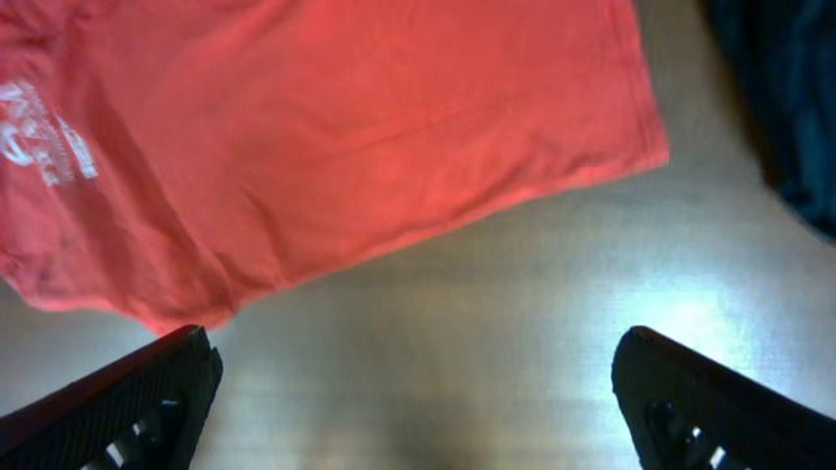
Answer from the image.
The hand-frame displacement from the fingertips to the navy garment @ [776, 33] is 21.9 cm right, 7.6 cm up and 21.4 cm forward.
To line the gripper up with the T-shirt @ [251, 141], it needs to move 15.0 cm left.
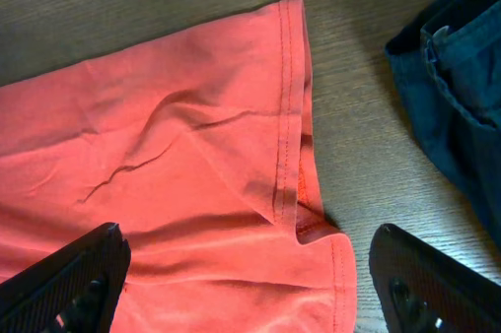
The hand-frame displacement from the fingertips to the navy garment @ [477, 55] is 8.6 cm right, 5.5 cm up and 5.3 cm forward.
